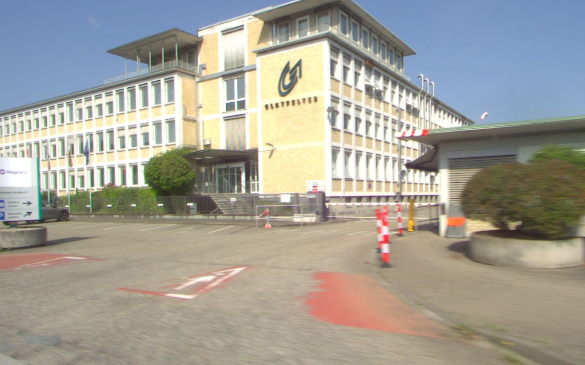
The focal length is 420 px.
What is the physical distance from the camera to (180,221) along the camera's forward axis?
83.6ft

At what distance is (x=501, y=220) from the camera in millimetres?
8578

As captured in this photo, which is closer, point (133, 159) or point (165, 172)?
point (165, 172)

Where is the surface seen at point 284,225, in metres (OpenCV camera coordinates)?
(-0.37, 2.05, 21.17)

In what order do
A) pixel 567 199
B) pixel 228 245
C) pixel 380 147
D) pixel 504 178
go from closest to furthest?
pixel 567 199 → pixel 504 178 → pixel 228 245 → pixel 380 147

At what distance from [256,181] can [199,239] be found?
19.2 m

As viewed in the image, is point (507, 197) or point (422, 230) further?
point (422, 230)

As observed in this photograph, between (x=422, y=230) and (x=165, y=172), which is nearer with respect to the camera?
(x=422, y=230)

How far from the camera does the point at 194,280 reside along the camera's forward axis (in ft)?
25.8

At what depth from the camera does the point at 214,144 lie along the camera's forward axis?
123 ft

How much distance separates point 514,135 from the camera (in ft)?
39.7

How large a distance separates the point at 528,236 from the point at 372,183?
25.4 m

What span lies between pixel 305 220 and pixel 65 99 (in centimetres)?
3650

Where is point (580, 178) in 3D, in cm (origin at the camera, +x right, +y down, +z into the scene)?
(539, -8, 745)

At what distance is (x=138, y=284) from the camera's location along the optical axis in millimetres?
7763

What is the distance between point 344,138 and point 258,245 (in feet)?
59.8

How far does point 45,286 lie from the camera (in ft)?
26.1

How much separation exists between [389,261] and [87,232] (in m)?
16.4

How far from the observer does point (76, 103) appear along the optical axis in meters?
46.2

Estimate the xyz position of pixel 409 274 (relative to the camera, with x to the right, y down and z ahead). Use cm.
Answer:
(215, 163, 758)

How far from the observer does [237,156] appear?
35.7 metres

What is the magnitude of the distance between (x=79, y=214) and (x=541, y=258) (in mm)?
35352

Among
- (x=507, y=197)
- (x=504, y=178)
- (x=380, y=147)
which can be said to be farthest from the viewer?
(x=380, y=147)
